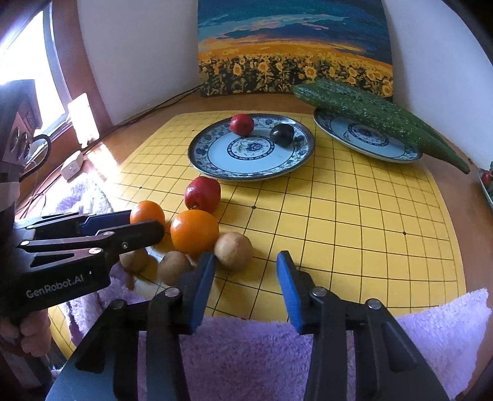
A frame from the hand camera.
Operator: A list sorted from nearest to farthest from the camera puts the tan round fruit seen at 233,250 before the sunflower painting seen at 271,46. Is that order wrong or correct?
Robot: correct
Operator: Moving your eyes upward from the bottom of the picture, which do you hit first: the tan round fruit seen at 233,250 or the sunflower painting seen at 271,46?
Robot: the tan round fruit
